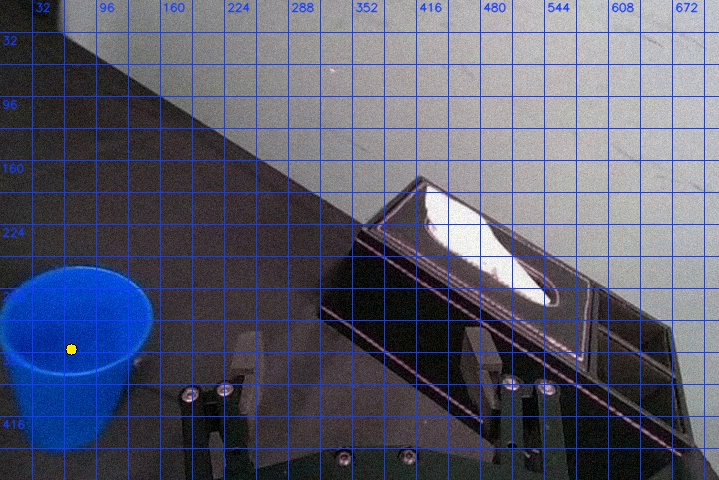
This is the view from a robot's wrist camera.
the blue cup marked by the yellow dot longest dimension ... 8.7 cm
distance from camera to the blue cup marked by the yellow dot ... 27.4 cm
